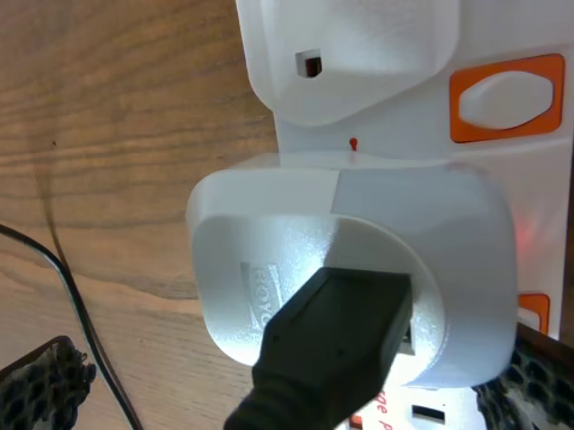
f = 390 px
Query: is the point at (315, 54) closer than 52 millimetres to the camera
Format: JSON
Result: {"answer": false}
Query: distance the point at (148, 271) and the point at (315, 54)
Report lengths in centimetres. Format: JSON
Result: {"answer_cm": 13.5}
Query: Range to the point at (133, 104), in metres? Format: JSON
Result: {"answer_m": 0.153}
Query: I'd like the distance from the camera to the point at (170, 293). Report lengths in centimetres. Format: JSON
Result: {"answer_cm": 18.2}
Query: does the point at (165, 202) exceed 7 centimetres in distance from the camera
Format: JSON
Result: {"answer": true}
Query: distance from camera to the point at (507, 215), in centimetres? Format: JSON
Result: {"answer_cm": 6.9}
